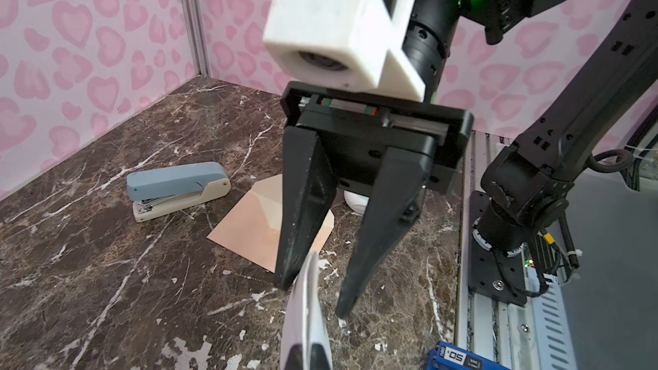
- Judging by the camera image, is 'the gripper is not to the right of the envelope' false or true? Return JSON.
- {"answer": "false"}
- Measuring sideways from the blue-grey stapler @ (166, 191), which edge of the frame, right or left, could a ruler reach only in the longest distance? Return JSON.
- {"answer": "right"}
